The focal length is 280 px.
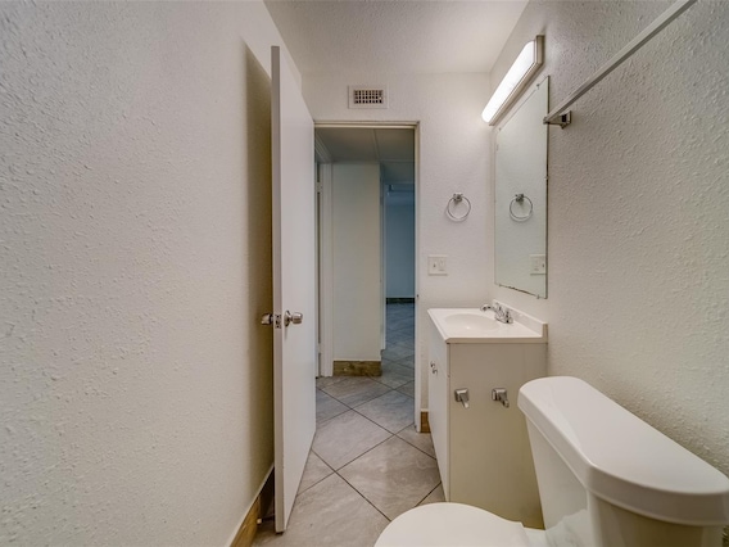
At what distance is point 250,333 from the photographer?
115 cm

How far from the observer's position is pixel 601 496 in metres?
0.48

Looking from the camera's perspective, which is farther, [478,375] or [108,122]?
[478,375]

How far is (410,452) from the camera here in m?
1.60

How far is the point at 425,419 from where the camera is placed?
5.84 ft

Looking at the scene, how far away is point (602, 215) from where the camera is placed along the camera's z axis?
2.85 ft

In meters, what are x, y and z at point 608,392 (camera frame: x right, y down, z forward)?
(0.74, 0.36, 0.84)

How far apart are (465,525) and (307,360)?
968mm

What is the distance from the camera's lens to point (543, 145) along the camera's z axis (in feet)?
3.94

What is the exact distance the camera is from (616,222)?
0.81m

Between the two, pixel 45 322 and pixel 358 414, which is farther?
pixel 358 414

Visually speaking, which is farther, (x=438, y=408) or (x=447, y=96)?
(x=447, y=96)

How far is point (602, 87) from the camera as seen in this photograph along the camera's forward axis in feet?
2.83

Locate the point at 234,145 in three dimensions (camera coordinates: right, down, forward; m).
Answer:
(-0.48, -0.47, 1.02)

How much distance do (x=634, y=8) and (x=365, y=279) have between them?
2.20 metres

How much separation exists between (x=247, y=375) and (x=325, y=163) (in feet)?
6.86

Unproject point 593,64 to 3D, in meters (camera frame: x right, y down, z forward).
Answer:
(0.75, -0.68, 0.91)

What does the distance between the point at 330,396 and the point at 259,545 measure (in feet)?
3.85

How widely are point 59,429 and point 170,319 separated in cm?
29

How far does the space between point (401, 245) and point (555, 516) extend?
5.85 m

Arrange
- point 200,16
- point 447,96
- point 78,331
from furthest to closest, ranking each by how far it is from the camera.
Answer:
point 447,96
point 200,16
point 78,331

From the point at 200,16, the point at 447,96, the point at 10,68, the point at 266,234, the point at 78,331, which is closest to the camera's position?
the point at 10,68

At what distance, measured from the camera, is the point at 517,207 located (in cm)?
143
